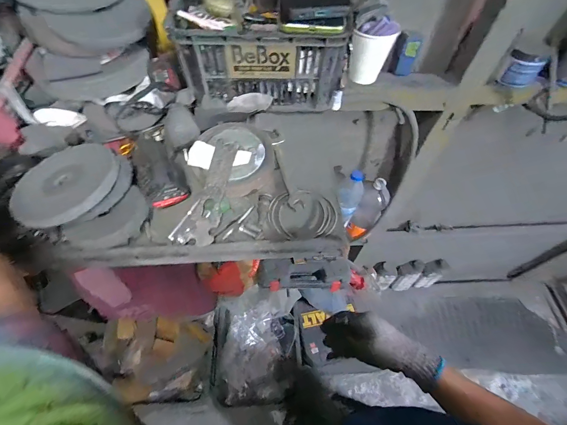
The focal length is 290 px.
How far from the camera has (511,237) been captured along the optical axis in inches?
48.62

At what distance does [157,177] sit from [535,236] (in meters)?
1.432

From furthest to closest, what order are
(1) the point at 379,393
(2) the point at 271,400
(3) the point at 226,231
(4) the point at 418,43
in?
(1) the point at 379,393, (2) the point at 271,400, (4) the point at 418,43, (3) the point at 226,231

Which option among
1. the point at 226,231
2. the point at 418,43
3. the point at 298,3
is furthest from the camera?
the point at 418,43

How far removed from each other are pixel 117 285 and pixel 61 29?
530mm

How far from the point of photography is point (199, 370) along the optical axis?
40.65 inches

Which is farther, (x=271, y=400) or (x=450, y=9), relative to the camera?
(x=271, y=400)

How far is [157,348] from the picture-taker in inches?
39.92

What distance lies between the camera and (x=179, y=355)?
1.015 metres

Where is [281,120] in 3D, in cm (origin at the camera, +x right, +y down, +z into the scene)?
(-0.3, -13.9, 43.2)

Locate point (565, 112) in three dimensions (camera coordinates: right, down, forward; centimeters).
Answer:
(59.1, -21.0, 59.7)

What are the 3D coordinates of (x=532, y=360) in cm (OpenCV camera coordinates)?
(115.4, 68.6, 132.4)

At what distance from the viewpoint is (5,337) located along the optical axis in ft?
0.591

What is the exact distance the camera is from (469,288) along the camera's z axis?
1.466 metres

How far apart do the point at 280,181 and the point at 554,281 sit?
1571 millimetres

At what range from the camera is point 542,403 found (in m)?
1.182

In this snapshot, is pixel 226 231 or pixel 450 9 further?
pixel 450 9

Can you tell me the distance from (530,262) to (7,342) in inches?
66.82

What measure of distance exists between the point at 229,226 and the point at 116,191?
131 mm

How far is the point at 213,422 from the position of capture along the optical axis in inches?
43.00

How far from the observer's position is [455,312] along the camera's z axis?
141.5cm

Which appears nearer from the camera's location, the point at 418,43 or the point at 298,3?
the point at 298,3

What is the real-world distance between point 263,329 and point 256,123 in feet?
3.473
